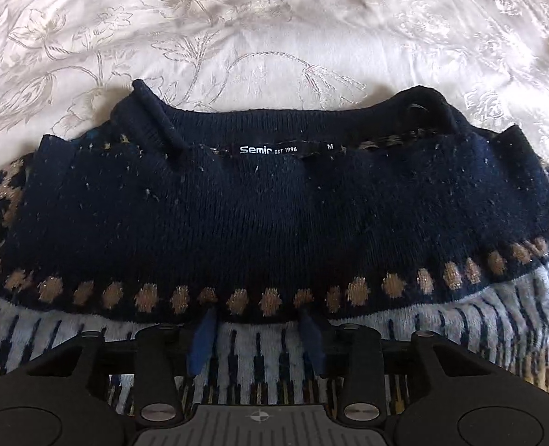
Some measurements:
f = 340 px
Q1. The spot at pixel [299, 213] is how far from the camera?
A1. Somewhere near 0.151 m.

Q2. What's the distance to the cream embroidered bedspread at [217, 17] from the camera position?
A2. Depth: 0.221 m.

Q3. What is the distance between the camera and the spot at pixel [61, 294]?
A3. Roughly 0.126 m.

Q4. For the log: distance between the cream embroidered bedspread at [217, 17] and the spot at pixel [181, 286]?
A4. Looks like 0.199 m.

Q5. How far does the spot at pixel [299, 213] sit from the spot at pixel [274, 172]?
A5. They're about 0.024 m apart.

